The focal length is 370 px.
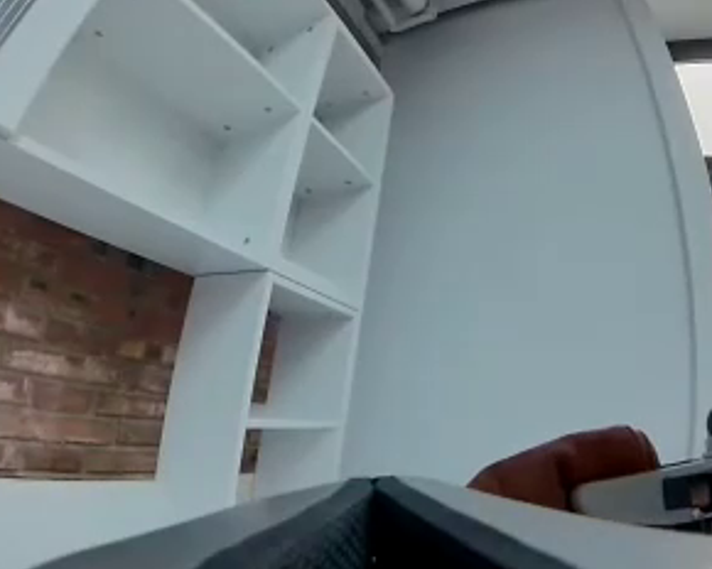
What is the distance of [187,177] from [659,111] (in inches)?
53.14

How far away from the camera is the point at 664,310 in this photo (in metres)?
0.779

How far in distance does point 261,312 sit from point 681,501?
58.3 centimetres

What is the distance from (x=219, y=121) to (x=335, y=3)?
105.9 centimetres

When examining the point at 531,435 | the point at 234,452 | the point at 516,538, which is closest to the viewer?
the point at 516,538

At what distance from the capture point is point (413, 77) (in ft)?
4.940

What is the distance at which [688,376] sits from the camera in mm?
700

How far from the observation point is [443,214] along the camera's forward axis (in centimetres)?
121.7

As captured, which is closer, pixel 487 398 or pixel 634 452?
pixel 634 452

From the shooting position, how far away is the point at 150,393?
737 millimetres

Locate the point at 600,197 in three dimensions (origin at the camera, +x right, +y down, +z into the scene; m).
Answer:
(0.708, -0.259, 0.949)

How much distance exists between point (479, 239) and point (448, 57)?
2.954 ft

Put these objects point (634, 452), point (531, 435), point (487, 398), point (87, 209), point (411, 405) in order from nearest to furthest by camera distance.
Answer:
point (634, 452) → point (87, 209) → point (531, 435) → point (487, 398) → point (411, 405)

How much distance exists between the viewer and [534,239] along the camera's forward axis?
1026mm

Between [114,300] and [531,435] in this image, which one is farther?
[531,435]

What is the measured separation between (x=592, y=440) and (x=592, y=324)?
808 millimetres

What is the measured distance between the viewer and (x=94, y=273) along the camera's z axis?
0.647m

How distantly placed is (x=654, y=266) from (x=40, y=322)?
4.555ft

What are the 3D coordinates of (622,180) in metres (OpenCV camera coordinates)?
(0.776, -0.312, 0.926)

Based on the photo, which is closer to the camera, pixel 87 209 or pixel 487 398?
pixel 87 209

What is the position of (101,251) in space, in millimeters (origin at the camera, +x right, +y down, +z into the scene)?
(-506, -69, 659)

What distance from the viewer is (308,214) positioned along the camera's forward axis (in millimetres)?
1022

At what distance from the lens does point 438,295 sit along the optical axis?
44.82 inches
